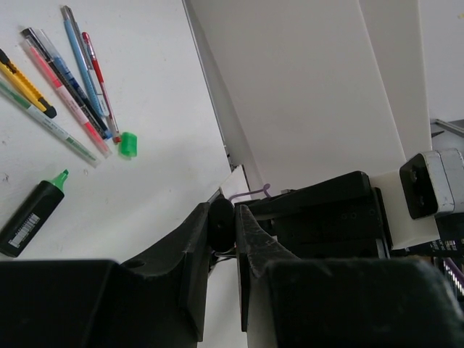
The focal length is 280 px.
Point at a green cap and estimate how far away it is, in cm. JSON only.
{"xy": [127, 148], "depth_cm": 40.8}
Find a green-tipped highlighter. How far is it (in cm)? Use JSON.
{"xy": [31, 215], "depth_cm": 26.5}
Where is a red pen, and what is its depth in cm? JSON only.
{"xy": [112, 121], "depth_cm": 39.4}
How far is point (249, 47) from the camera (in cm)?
78.1
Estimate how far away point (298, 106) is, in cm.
80.4
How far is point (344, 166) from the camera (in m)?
0.84
